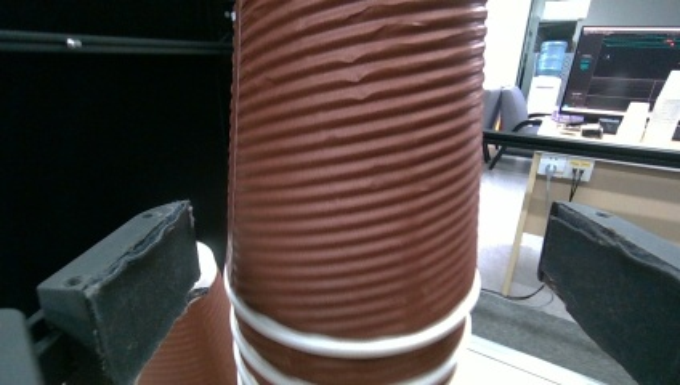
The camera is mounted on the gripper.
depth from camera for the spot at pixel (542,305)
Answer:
Close to 1.512m.
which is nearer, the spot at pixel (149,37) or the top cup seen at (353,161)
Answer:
That's the top cup seen at (353,161).
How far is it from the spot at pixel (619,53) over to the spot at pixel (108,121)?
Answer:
It's about 1.910m.
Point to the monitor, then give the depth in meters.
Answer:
(634,64), 1.433m
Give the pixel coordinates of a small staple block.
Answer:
I can't see the small staple block here.
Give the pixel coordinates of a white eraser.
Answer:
No white eraser in view, so I can't say.
